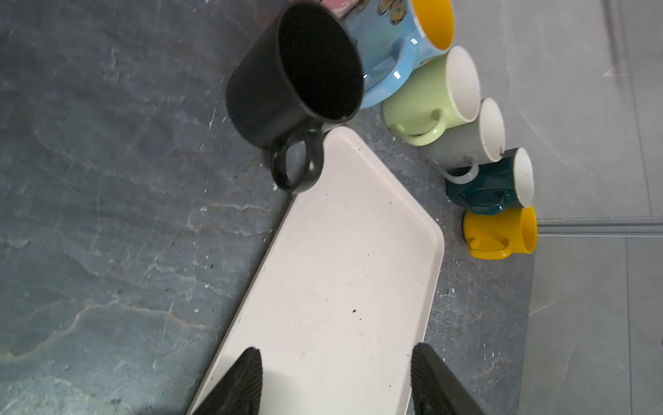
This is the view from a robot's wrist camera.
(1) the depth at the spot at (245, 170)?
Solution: 0.257 meters
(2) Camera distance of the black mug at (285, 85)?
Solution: 0.179 meters
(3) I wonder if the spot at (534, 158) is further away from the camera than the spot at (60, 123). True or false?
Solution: true
